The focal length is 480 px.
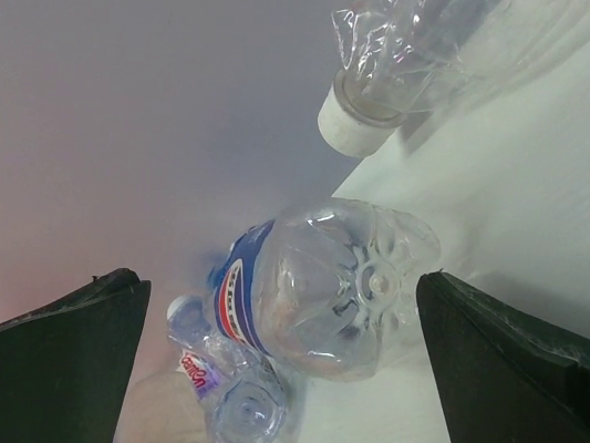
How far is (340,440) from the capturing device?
0.207 m

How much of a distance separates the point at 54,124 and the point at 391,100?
0.524 ft

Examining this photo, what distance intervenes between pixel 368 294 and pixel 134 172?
0.542ft

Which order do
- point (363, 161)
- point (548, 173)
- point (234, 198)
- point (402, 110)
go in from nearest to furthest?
point (548, 173) → point (402, 110) → point (363, 161) → point (234, 198)

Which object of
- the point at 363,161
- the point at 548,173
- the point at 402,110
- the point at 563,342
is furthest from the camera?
the point at 363,161

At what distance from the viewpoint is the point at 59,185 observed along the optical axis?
267 millimetres

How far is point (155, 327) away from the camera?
1.431ft

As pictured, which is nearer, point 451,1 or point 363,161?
point 451,1

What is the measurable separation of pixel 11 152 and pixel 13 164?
10mm

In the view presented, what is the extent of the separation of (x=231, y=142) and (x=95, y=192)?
9.1 centimetres

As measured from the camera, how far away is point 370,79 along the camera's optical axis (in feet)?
0.543

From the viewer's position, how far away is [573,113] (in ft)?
0.429

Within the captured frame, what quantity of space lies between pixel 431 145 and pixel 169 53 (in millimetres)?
111

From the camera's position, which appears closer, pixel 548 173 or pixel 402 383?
pixel 548 173

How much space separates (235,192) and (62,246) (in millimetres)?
136

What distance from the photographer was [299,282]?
154mm

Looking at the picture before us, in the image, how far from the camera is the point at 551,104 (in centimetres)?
13.8

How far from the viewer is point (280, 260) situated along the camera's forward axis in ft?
0.534

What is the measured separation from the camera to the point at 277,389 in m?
0.256

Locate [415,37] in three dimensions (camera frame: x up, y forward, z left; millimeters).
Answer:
(59, 153, -38)

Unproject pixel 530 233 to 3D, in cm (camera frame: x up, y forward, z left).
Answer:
(-0.3, 13.6, -6.7)

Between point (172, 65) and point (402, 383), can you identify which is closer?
point (402, 383)

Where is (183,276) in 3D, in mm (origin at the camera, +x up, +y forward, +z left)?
(-42, 370, 86)
